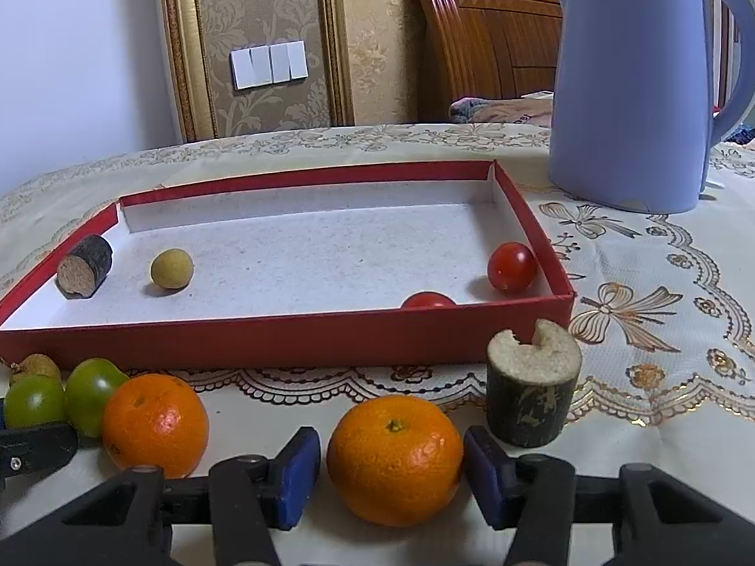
How far is the orange at column 396, row 451 from where the picture was taken? Use centimetres. No need to be exact. Write numbers in words.
=> Twelve centimetres
Would the orange at column 396, row 451 go between two walls 5.9 centimetres apart? (yes/no)
=> Yes
What's the distance from my viewpoint to the small yellow fruit at column 172, row 268? Use centimetres. No need to be exact. Write numbers in words.
=> Twenty-seven centimetres
Give the 3D distance separating the small yellow fruit at column 172, row 268 and the orange at column 396, row 451. Use centimetres. No need to be exact. Write numbers in words.
=> Twenty-one centimetres
